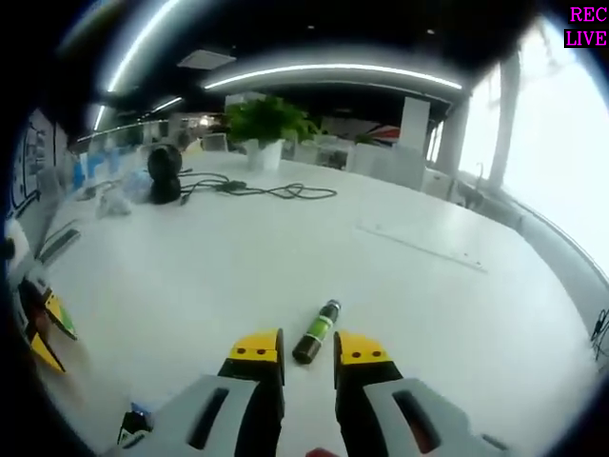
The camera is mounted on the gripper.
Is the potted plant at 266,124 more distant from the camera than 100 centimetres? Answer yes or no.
No
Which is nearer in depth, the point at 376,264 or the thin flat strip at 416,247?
The point at 376,264
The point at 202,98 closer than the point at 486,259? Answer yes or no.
No
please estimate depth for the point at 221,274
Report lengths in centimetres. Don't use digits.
Twenty-two centimetres
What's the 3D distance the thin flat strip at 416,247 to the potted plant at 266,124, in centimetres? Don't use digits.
Sixty-one centimetres
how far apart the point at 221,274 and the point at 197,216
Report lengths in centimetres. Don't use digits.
Nineteen centimetres
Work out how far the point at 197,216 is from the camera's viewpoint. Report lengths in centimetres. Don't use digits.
Thirty-four centimetres
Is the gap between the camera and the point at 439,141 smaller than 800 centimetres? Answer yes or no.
Yes
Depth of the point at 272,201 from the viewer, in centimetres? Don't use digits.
Forty-six centimetres
